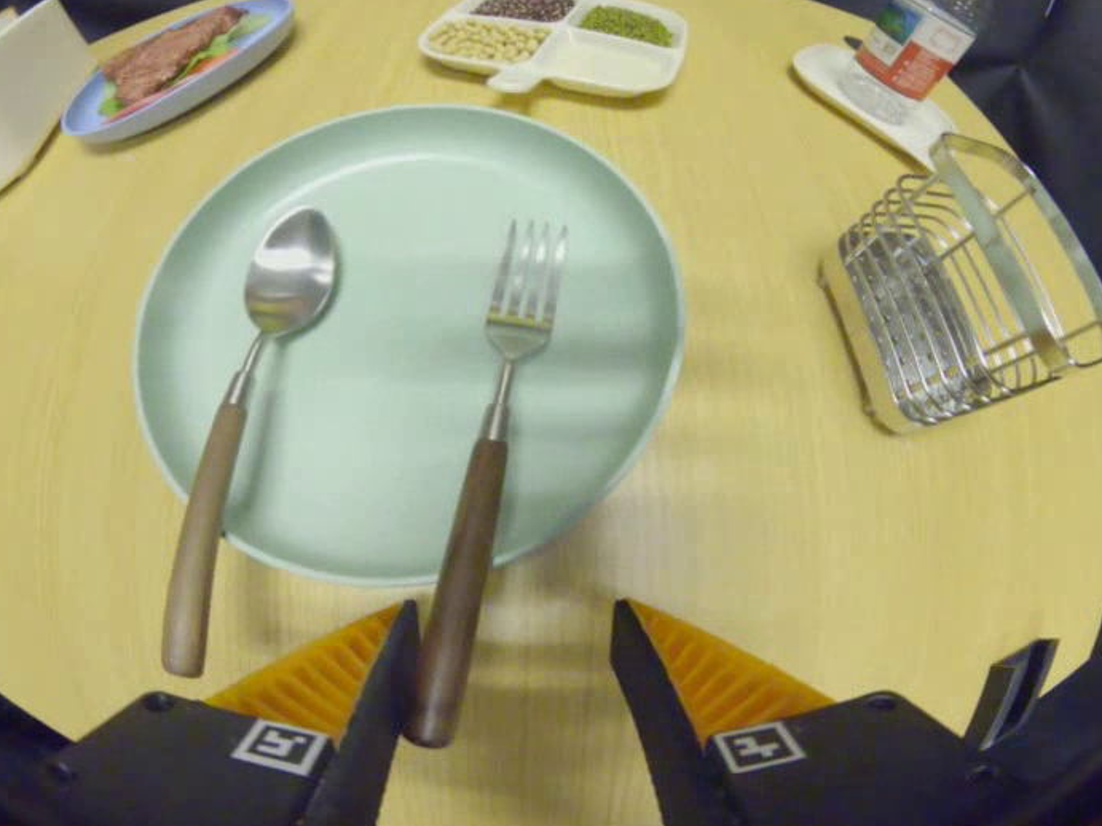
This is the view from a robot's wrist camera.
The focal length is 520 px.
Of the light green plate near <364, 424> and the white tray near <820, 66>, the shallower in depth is the light green plate.
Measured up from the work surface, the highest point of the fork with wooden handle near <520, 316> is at 0.045 m.
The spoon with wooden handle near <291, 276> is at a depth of 0.185 m.
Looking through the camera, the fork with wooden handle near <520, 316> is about 0.189 m away.
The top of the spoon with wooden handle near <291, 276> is 0.050 m above the work surface.
